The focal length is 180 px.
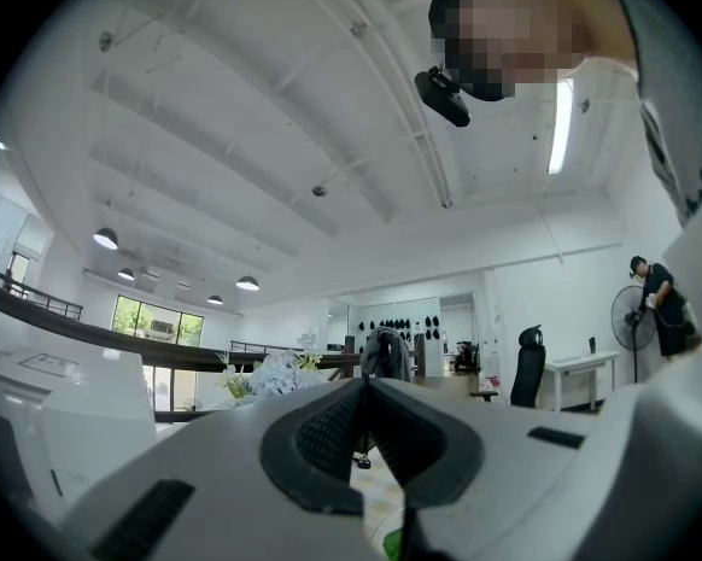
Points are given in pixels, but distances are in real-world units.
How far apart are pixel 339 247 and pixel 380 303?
7.121 feet

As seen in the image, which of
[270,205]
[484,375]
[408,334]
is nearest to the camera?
[484,375]

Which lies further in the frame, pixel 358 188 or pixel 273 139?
pixel 358 188

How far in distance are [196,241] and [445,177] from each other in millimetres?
5660

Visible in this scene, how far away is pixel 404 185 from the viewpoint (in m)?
2.791

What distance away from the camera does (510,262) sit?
206.5cm

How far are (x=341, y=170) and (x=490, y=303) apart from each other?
11.985 feet

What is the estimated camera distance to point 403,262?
3106mm

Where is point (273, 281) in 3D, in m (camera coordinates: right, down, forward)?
(-2.365, 0.029, 5.306)

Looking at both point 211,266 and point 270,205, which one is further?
point 211,266

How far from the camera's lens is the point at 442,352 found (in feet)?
12.877

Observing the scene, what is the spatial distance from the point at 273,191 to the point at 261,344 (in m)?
4.531

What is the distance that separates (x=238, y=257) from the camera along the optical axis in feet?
15.596

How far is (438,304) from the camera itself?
432.8 centimetres

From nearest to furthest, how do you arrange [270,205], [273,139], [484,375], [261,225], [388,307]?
[273,139]
[484,375]
[270,205]
[261,225]
[388,307]

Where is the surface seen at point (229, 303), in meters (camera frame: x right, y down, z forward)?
(-4.483, 0.820, 6.027)

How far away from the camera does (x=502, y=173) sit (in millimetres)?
2046

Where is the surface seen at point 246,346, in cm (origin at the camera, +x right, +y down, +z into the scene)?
(-355.0, 222.0, 549.4)

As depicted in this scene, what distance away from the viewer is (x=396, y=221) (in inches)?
135.40

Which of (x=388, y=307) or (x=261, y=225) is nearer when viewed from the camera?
(x=261, y=225)

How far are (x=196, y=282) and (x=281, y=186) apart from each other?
4807mm

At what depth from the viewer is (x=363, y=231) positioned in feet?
12.602

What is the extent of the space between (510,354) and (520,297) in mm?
795
